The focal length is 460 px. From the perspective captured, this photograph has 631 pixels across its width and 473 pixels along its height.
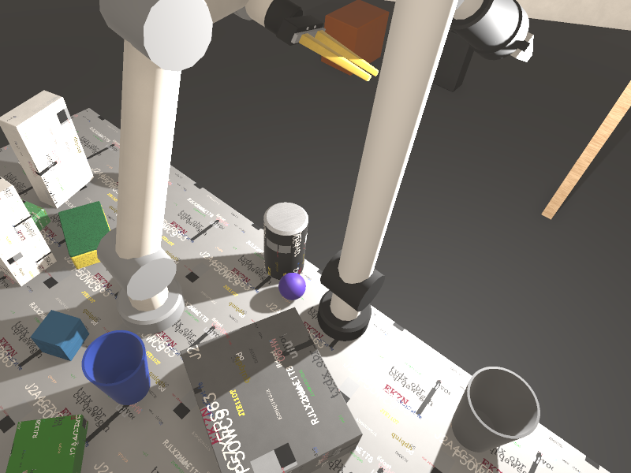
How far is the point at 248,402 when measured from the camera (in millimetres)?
554

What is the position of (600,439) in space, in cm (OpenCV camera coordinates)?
(76.3, 54.4, 122.8)

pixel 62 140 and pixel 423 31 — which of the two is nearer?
pixel 423 31

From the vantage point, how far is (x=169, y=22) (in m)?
0.395

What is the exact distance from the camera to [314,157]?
1.882m

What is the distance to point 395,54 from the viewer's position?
370 millimetres

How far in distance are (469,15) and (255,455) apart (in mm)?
552

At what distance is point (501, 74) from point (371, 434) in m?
2.342

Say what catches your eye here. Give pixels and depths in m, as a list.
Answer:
- sponge (84, 232): 0.731 m
- ball (292, 286): 0.695 m
- can (285, 239): 0.663 m
- box (270, 399): 0.559 m

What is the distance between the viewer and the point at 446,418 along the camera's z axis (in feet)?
2.048

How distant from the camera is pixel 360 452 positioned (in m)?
0.587

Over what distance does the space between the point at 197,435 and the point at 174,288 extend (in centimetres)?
21.0

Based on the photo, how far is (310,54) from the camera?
241.9 cm

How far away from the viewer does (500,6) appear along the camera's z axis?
519 millimetres

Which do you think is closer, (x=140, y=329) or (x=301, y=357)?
(x=301, y=357)

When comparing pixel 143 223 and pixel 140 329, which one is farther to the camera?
pixel 140 329

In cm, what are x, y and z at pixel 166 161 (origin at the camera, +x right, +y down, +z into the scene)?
(-16.4, -8.3, 50.6)

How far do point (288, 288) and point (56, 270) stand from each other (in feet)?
1.217
